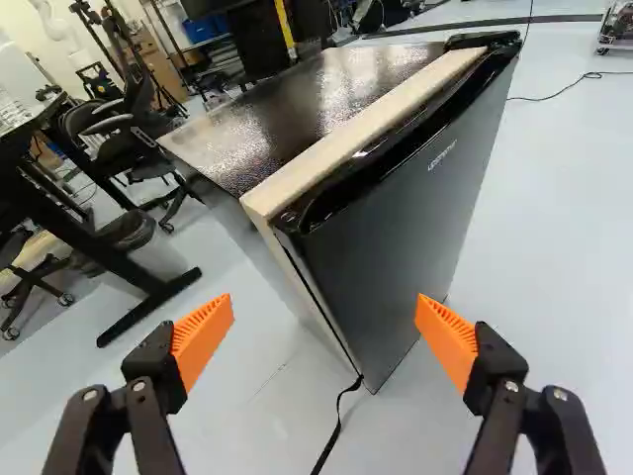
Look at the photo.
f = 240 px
camera range to the black strap located at column 338, row 427 (cm) = 73.1
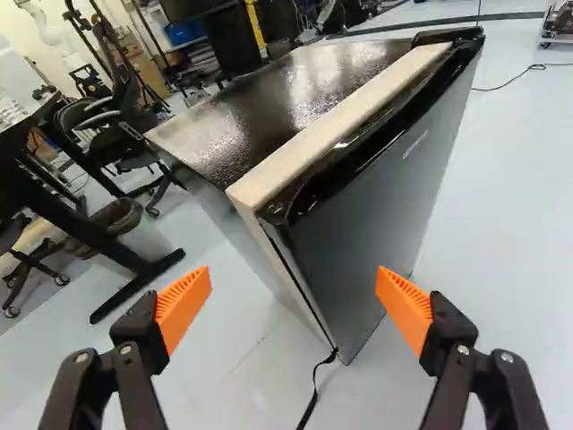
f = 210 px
camera range to the pale strip located at column 331, row 125 (cm) = 25.1
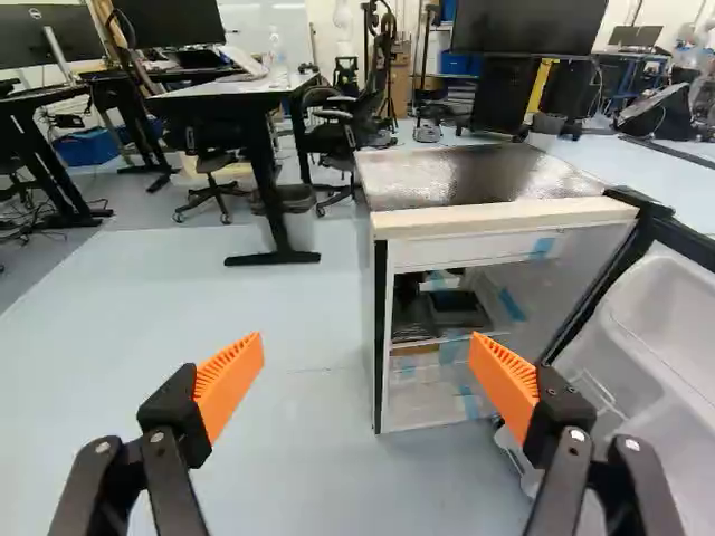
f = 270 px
camera range to the fridge located at column 479, row 178 (cm) = 51.5
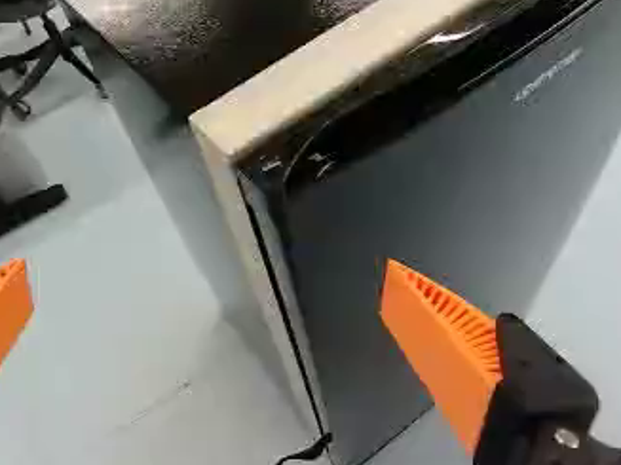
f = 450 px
camera range to the dark fridge door located at column 475, row 183 (cm) = 39.8
